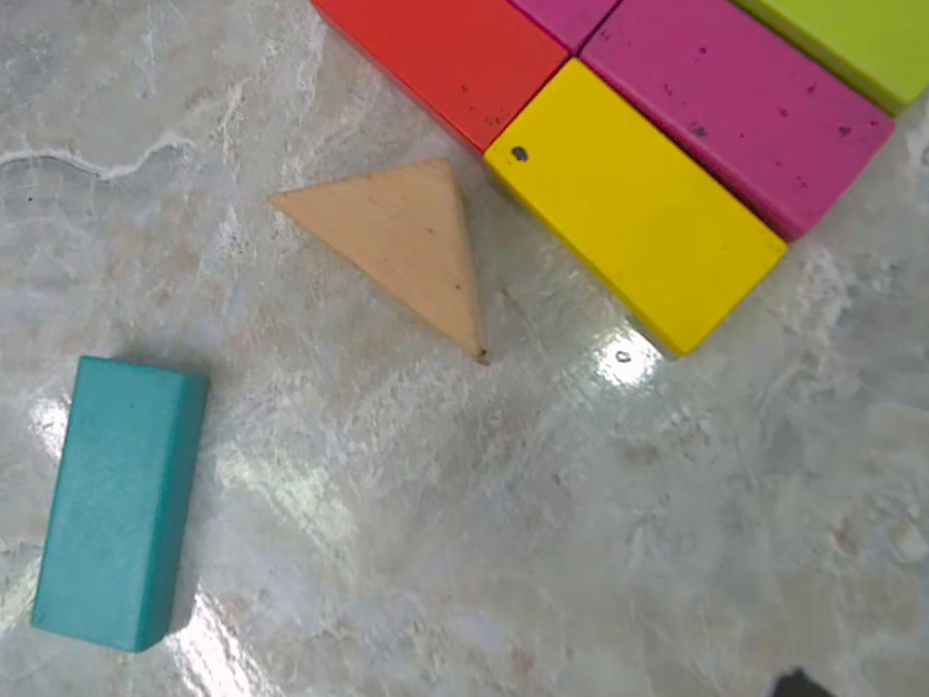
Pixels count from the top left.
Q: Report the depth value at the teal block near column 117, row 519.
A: 19.6 cm
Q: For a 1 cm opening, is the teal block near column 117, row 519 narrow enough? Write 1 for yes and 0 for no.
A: 0
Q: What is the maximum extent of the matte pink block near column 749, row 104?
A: 6.1 cm
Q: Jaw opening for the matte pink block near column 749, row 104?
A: 3.1 cm
